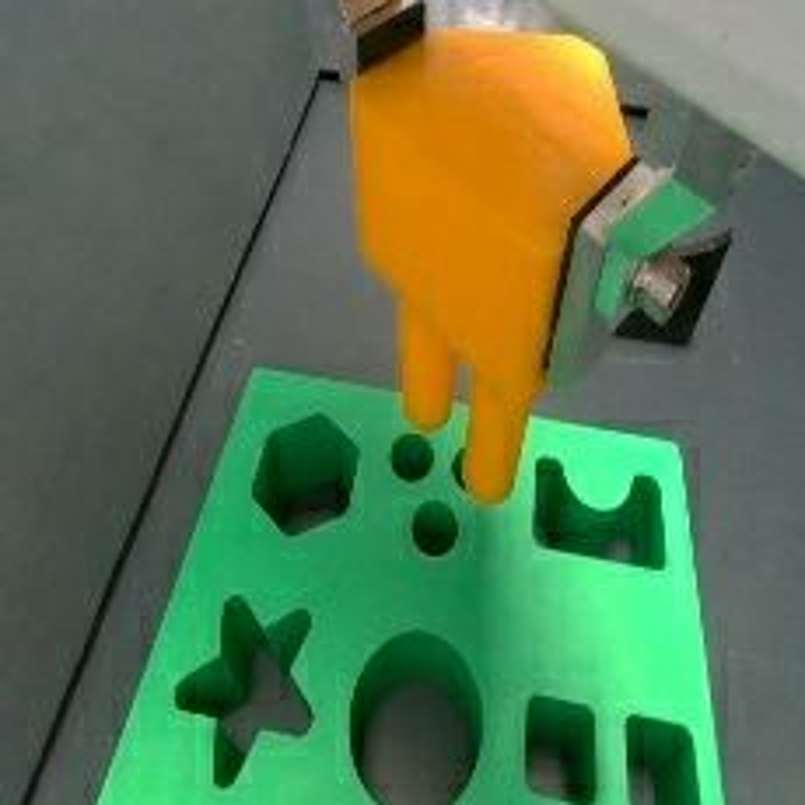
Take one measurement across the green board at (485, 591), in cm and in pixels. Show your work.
True span ≈ 22.9 cm
Endpoints: (176, 591), (694, 591)
Span in pixels = 694 − 176 = 518 px
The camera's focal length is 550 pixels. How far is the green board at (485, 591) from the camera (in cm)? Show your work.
Depth = focal length × true span / span in pixels = 550 × 22.9 / 518 = 24.3 cm
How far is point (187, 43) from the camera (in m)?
0.406
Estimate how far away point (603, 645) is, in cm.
23.1
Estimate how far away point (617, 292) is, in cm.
10.6
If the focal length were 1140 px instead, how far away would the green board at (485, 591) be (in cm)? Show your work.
Depth = focal length × true span / span in pixels = 1140 × 22.9 / 518 = 50.4 cm
